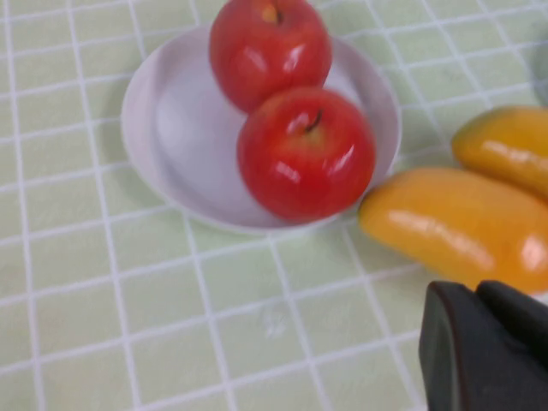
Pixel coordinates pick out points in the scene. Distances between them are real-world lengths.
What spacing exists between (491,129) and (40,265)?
0.287 metres

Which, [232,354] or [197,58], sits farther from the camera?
[197,58]

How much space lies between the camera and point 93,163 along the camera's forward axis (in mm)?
350

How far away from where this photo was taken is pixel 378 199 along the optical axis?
29.8 centimetres

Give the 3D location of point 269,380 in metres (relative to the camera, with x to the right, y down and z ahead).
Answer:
(-0.001, 0.092, 0.284)

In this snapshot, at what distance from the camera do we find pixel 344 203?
0.295 m

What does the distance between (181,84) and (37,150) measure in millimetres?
110

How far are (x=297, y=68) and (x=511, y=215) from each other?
145 millimetres

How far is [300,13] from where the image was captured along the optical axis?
31.5cm

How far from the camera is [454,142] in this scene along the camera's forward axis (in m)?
0.340

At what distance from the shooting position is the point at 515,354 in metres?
0.081

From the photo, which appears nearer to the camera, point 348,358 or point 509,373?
point 509,373

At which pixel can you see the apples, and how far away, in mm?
[306, 152], 273 mm

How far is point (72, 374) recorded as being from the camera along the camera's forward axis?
0.930ft

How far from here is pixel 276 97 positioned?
0.936ft

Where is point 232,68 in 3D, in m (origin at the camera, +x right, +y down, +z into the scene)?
(-0.023, -0.088, 0.316)

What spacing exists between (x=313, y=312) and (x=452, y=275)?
3.16 inches
